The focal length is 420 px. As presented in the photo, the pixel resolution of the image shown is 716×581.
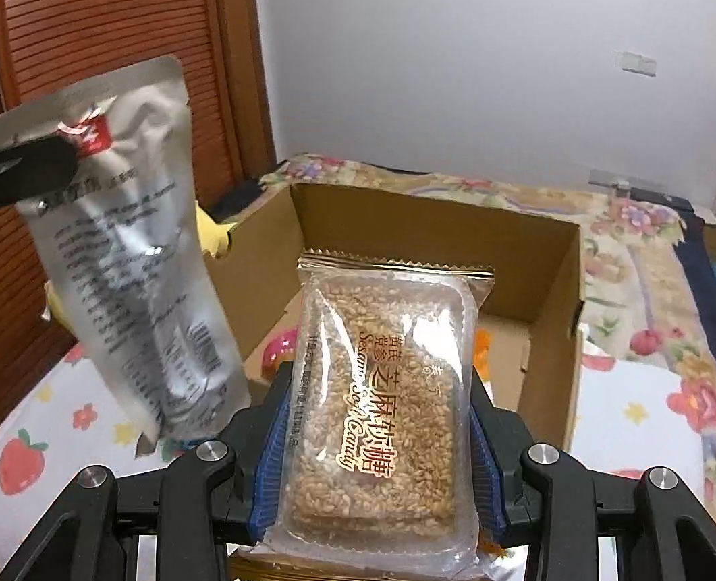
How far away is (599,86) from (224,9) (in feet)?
5.281

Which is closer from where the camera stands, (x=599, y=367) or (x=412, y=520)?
(x=412, y=520)

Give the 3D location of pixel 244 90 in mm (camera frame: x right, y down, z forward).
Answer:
(-620, -1063, 1990)

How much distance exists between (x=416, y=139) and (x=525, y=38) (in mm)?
784

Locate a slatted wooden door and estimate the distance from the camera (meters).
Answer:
(70, 9), 0.599 meters

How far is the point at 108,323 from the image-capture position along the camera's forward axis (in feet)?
0.453

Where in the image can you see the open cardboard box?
(555, 332)

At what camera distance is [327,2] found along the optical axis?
1.740 meters

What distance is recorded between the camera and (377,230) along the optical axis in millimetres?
428

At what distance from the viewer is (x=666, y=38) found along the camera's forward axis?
120.3 cm

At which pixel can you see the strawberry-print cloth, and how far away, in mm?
(50,426), 345 mm

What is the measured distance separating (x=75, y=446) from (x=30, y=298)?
66.3 centimetres

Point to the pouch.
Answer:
[138,265]

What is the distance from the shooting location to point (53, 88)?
650mm

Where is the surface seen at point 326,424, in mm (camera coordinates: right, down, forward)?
(-8, 33, 98)

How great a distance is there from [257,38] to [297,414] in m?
2.372

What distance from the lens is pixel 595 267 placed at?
93.5 cm

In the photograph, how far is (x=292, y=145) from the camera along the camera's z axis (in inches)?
93.59

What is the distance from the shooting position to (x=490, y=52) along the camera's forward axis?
5.331 feet

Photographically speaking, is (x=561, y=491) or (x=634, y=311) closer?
(x=561, y=491)

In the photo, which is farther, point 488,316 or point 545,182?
point 545,182

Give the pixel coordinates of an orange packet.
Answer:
(480, 352)
